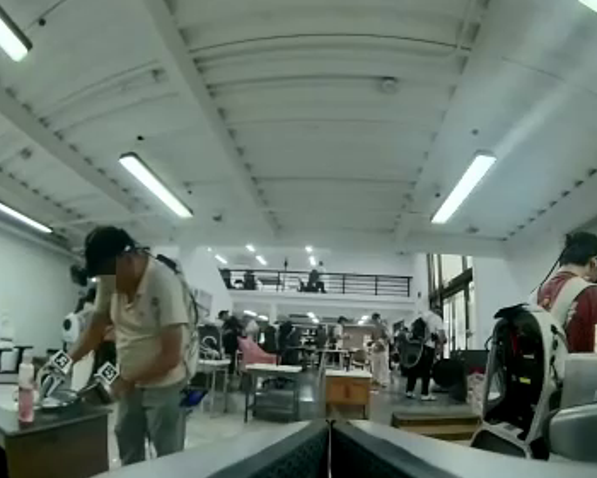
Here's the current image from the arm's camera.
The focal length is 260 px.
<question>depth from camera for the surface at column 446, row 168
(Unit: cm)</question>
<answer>237.9 cm</answer>
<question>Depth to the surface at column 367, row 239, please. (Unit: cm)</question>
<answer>387.9 cm</answer>
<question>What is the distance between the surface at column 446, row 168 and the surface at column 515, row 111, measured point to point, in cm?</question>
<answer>87.8 cm</answer>
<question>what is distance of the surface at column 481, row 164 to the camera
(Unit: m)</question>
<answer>1.784 m</answer>
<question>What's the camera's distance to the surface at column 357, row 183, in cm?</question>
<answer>286.3 cm</answer>
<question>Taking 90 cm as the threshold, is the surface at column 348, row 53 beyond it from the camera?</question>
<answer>Yes</answer>
